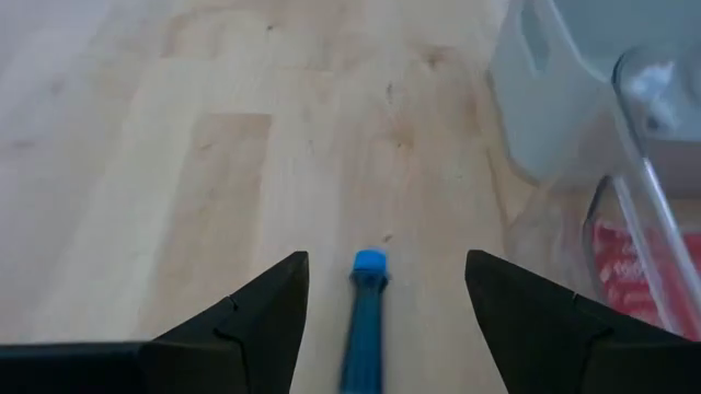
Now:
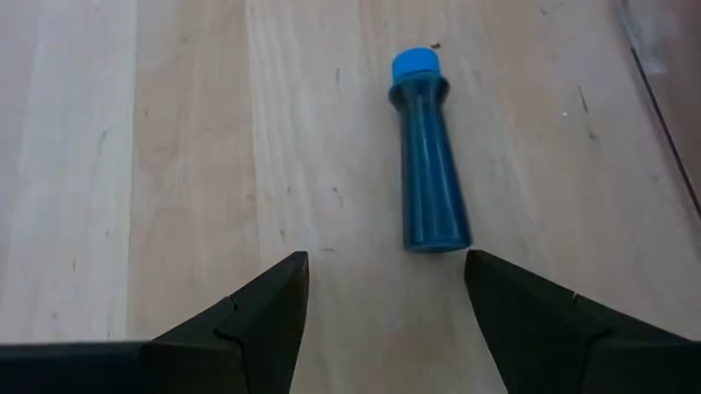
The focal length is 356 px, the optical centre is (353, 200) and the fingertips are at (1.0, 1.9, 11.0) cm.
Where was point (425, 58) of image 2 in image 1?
[376, 260]
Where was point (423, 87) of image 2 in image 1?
[371, 280]
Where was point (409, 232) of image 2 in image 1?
[343, 383]
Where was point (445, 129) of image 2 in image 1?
[380, 311]
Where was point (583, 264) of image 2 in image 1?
out of view
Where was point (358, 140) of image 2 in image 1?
[322, 305]
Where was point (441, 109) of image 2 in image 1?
[381, 297]
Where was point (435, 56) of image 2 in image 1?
[383, 257]
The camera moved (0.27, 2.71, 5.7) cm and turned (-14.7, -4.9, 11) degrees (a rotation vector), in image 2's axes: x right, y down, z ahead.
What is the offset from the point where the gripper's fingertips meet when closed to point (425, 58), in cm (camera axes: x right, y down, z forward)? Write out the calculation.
Same point in image 1: (376, 260)
Lens distortion: small
With the camera's turn undone = (376, 260) rotated by (14.7, 4.9, -11) degrees = (409, 160)
Shift in y = 160 - 58 = 102 px
Pixels from centre = 160 - 200 = -40 px
Depth = (focal length × move down - pixels from centre × move ahead) / shift = (356 × 2.71 - (-40) × 5.7) / 102 = (964.76 - (-228)) / 102 = 1192.76 / 102 = 11.7 cm
Right of the camera = (x - centre x) × depth / focal length = (425 - 353) × 11.7 / 356 = 2.4 cm
Down from the camera = (y - centre y) × depth / focal length = (58 - 200) × 11.7 / 356 = -4.7 cm
From the fingertips = (right, down, depth) - fingertips = (2.4, -4.7, 11.7) - (1.0, 1.9, 11.0) = (1.4, -6.6, 0.7) cm
If I closed now, would that point be between the fingertips? no
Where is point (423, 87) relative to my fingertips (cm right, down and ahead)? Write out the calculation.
Same point in image 1: (371, 280)
Lens distortion: small
With the camera's turn undone = (371, 280) rotated by (14.7, 4.9, -11) degrees = (407, 180)
Shift in y = 180 - 87 = 93 px
Pixels from centre = 180 - 200 = -20 px
Depth = (focal length × move down - pixels from centre × move ahead) / shift = (356 × 2.71 - (-20) × 5.7) / 93 = (964.76 - (-114)) / 93 = 1078.76 / 93 = 11.6 cm
Right of the camera = (x - centre x) × depth / focal length = (423 - 353) × 11.6 / 356 = 2.3 cm
Down from the camera = (y - centre y) × depth / focal length = (87 - 200) × 11.6 / 356 = -3.7 cm
From the fingertips = (right, down, depth) - fingertips = (2.3, -3.7, 11.6) - (1.0, 1.9, 11.0) = (1.3, -5.6, 0.6) cm
If I closed now, would that point be between the fingertips? no
